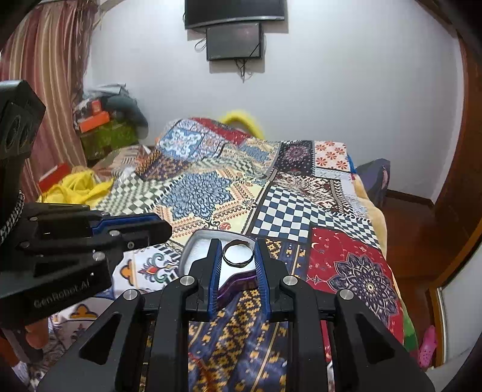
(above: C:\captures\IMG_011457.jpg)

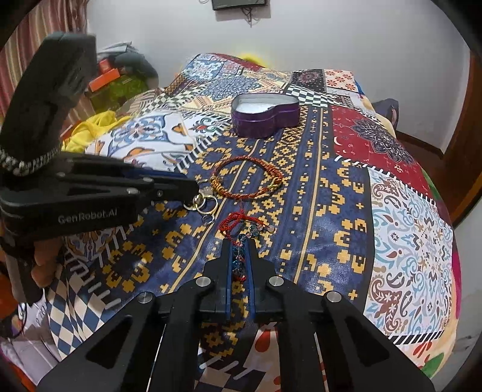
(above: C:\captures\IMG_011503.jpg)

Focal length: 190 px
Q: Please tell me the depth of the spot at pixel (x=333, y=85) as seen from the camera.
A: 520 millimetres
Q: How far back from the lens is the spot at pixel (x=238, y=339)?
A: 81 millimetres
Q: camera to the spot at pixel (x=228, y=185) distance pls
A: 167 millimetres
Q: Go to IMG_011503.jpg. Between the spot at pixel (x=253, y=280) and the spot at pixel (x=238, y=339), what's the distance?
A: 39 millimetres
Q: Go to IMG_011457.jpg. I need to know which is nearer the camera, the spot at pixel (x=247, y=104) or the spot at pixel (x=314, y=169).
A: the spot at pixel (x=314, y=169)
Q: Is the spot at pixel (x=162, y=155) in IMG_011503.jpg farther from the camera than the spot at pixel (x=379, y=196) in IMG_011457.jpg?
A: nope
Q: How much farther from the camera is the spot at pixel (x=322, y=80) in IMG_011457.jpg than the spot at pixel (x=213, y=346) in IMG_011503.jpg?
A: 899 millimetres
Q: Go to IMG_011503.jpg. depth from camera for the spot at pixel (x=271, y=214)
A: 141 millimetres
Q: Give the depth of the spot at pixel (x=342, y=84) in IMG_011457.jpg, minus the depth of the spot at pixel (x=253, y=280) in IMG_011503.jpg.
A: 868 millimetres
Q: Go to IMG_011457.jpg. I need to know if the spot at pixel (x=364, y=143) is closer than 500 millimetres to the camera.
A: nope
